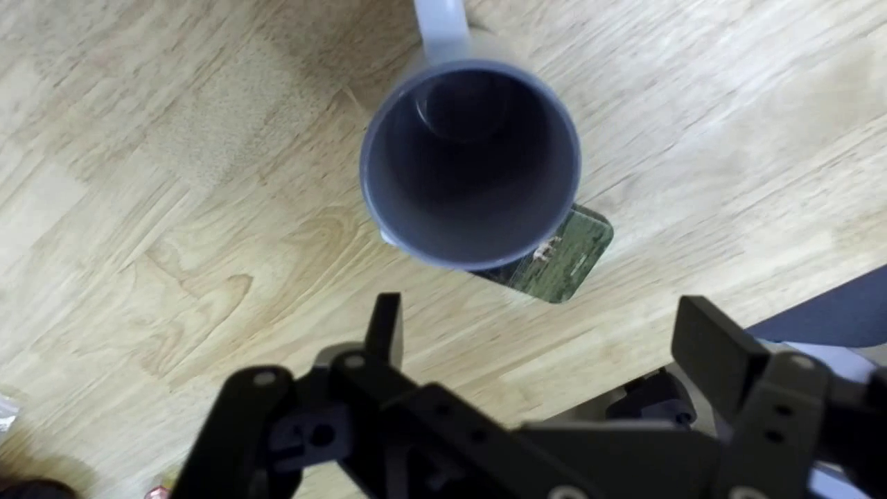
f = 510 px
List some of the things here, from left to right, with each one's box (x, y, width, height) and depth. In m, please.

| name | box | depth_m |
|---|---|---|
| clear plastic wrapper | [0, 394, 20, 50] | 0.457 |
| green coaster | [473, 204, 141, 100] | 0.361 |

